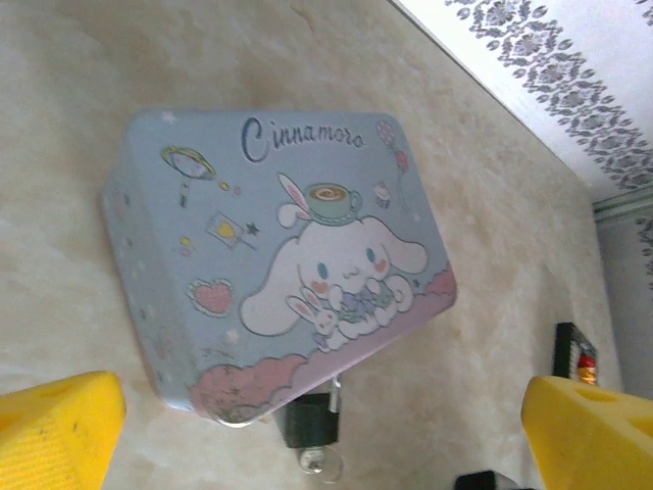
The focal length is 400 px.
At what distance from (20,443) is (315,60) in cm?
33.9

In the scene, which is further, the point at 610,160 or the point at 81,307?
the point at 610,160

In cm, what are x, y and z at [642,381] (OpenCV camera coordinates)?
(49.5, 20.4, 60.9)

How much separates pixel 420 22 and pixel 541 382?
486mm

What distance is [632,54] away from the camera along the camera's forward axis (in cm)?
47.2

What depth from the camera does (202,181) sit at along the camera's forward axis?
16.5 cm

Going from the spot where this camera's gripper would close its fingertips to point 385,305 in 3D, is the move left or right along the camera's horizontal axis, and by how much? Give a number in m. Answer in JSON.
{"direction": "right", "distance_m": 0.034}

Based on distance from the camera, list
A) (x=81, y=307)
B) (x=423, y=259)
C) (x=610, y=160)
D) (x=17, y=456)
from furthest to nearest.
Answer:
(x=610, y=160)
(x=423, y=259)
(x=81, y=307)
(x=17, y=456)

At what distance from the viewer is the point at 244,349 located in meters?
0.158

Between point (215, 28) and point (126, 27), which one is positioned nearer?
point (126, 27)

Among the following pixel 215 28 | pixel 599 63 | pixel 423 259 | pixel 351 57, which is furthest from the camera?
pixel 599 63

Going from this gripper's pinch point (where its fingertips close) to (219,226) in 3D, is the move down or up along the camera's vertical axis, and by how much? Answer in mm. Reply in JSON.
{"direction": "up", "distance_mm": 43}

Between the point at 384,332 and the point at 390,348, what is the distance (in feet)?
0.364

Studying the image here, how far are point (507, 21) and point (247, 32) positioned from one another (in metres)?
0.325

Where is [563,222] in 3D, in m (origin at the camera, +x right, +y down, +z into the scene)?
(0.359, -0.039, 0.587)

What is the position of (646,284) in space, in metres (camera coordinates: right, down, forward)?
(0.536, 0.059, 0.651)

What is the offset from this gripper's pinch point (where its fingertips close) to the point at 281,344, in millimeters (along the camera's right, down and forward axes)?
(-17, 6, 74)

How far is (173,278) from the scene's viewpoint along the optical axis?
5.82 inches

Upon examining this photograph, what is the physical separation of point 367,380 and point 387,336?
0.314 feet

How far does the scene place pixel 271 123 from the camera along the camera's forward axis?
0.195m

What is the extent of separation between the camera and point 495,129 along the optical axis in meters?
0.521

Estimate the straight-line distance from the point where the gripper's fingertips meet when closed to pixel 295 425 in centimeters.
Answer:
15.3

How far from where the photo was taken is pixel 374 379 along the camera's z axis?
29.2 cm

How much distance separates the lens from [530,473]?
378 mm

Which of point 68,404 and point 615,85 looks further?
point 615,85

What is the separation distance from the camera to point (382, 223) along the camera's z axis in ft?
0.739

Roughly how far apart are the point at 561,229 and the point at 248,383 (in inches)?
22.41
